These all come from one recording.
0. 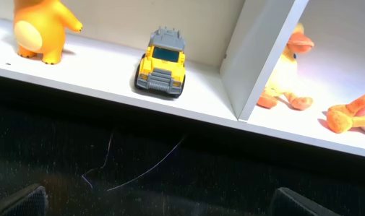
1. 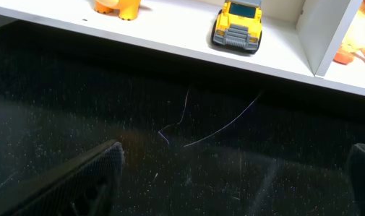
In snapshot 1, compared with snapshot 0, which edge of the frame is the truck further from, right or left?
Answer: left
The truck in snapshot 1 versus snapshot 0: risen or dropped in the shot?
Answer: risen
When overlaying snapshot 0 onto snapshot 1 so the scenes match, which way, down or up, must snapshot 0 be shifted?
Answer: up
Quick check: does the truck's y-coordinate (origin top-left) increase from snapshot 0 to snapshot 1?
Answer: no
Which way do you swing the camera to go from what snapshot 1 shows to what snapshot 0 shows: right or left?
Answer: right
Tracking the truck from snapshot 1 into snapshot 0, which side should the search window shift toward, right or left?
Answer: left
